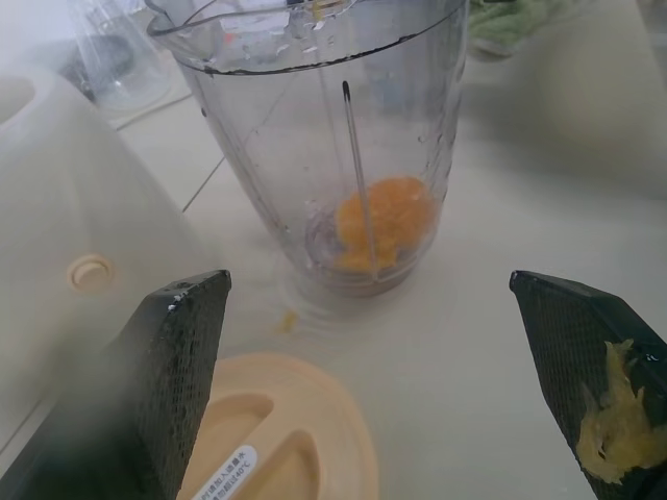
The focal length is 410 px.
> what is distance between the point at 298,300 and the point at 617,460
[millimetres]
Roughly 211 millimetres.
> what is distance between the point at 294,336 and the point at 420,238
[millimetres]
Roughly 95 millimetres.
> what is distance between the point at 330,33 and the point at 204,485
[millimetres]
Roughly 178 millimetres.
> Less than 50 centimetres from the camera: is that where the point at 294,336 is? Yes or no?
Yes.
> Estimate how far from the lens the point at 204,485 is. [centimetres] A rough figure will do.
Roughly 17 centimetres.
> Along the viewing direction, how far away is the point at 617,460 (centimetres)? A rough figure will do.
Roughly 6 centimetres.
